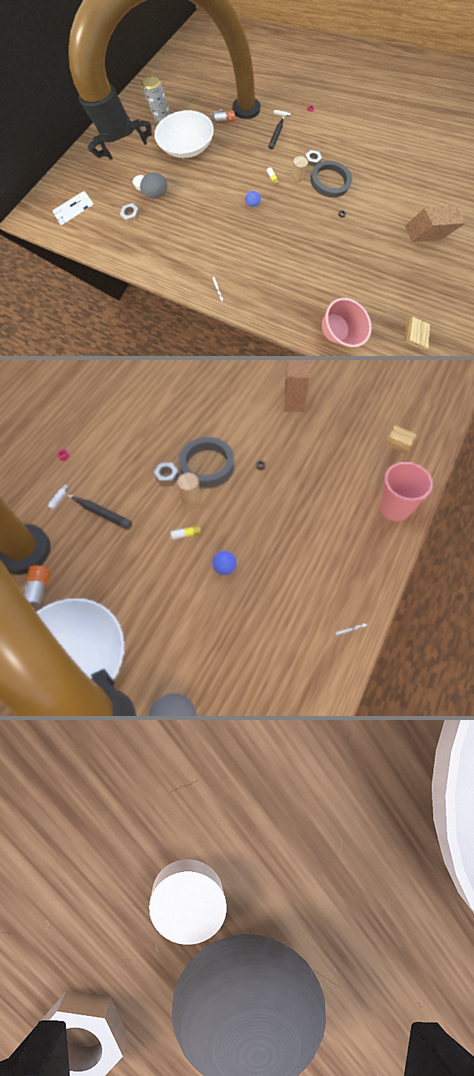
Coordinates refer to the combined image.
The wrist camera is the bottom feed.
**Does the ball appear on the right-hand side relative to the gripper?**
yes

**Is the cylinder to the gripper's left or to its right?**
left

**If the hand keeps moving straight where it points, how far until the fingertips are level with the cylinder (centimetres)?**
11.1 centimetres

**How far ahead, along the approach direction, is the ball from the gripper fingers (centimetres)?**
7.2 centimetres

